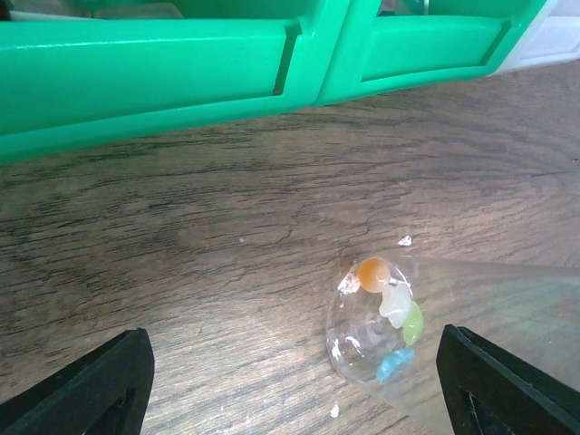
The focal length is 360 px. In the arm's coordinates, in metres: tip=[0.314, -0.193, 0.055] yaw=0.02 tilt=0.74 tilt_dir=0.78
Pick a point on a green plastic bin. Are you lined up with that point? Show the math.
Green plastic bin: pixel (87, 82)
Going straight down, the gripper lands at: (227, 318)
Gap right in the image: about -0.050 m
Gap up in the image: about 0.064 m
Image right, in the arm's axes = (cos(yaw), sin(yaw)) = (cos(0.02), sin(0.02)) = (1.000, 0.020)
Image up, in the arm's axes = (-sin(yaw), cos(yaw)) = (-0.020, 1.000)
Move = gap right * image right + gap up * image up = -0.050 * (1.000, 0.020) + 0.064 * (-0.020, 1.000) = (-0.051, 0.063) m
New position = tip + move = (0.314, -0.193) + (-0.051, 0.063) = (0.263, -0.130) m
Distance to move = sqrt((-0.051)^2 + 0.063^2) = 0.081 m
Lined up (within 0.02 m)? 0.081 >= 0.02, so no
